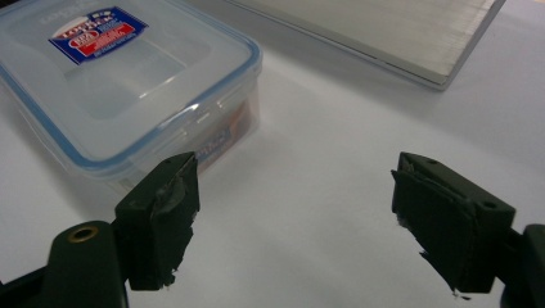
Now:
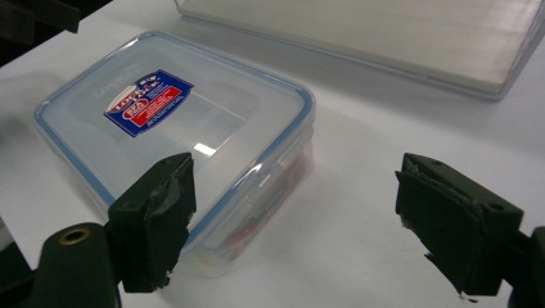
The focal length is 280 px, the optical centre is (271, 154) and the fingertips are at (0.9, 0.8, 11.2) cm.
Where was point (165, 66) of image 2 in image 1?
[121, 3]
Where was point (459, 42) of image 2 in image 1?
[417, 35]
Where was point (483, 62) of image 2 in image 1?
[435, 55]
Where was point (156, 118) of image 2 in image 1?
[104, 50]
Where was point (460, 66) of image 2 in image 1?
[416, 56]
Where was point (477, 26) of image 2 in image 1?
[434, 23]
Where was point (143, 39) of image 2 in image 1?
out of view
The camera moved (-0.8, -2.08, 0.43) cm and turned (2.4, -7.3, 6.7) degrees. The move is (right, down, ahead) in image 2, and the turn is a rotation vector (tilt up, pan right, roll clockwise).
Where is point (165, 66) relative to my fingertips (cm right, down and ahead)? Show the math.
Same point in image 1: (121, 3)
Lens distortion: small
Without the rotation = (121, 3) rotated by (-2.4, 7.3, -6.7) degrees = (152, 41)
Disparity in y = 41 − 66 = -25 px
Pixels from centre = 41 − 154 = -113 px
Depth = (focal length × move down − pixels from centre × move ahead) / disparity = (280 × (-2.08) − (-113) × 0.43) / (-25) = (-582.4 − (-48.59)) / (-25) = -533.81 / (-25) = 21.4 cm
Right of the camera = (x − centre x) × depth / focal length = (165 − 271) × 21.4 / 280 = -8.1 cm
Down from the camera = (y − centre y) × depth / focal length = (66 − 154) × 21.4 / 280 = -6.7 cm
From the fingertips = (right, down, depth) − fingertips = (-8.1, -6.7, 21.4) − (0.9, 0.8, 11.2) = (-9.0, -7.5, 10.2) cm
Between the fingers? no
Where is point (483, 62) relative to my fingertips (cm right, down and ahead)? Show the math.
Same point in image 1: (435, 55)
Lens distortion: small
Without the rotation = (435, 55) rotated by (-2.4, 7.3, -6.7) degrees = (470, 38)
Disparity in y = 38 − 62 = -24 px
Pixels from centre = 38 − 154 = -116 px
Depth = (focal length × move down − pixels from centre × move ahead) / disparity = (280 × (-2.08) − (-116) × 0.43) / (-24) = (-582.4 − (-49.88)) / (-24) = -532.52 / (-24) = 22.2 cm
Right of the camera ≈ 17.1 cm
Down from the camera ≈ -7.4 cm
From the fingertips = (right, down, depth) − fingertips = (17.1, -7.4, 22.2) − (0.9, 0.8, 11.2) = (16.2, -8.2, 11.0) cm
Between the fingers? no
